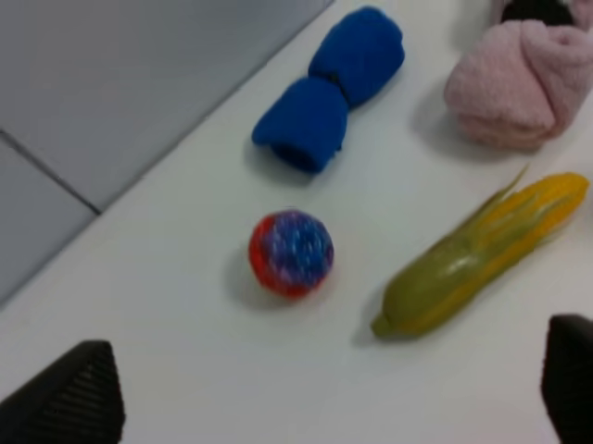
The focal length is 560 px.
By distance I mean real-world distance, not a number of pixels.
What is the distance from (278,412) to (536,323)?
0.203 metres

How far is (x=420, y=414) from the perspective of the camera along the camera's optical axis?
411 millimetres

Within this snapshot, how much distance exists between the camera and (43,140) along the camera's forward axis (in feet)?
1.467

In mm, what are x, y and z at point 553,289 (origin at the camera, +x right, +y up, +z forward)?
(194, -54, 427)

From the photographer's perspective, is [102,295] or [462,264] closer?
[462,264]

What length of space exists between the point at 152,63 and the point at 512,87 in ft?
0.948

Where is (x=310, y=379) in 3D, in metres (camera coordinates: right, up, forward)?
(0.012, -0.125, 0.437)

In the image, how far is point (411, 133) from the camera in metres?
0.507

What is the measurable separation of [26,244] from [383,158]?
32.4cm

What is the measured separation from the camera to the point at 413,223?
1.546 ft

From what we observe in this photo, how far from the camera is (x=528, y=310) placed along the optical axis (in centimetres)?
42.5

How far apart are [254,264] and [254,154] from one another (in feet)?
0.466

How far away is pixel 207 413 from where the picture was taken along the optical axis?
44.2 cm

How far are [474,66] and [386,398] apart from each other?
262 millimetres

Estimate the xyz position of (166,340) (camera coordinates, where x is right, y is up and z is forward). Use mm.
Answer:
(-108, -103, 473)

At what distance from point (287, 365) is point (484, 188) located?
21.8 cm

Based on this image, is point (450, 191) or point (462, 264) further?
point (450, 191)

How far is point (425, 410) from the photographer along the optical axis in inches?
16.18

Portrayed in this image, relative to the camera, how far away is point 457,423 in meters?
0.404

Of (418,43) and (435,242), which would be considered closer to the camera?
(435,242)

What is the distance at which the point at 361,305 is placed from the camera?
0.452 metres
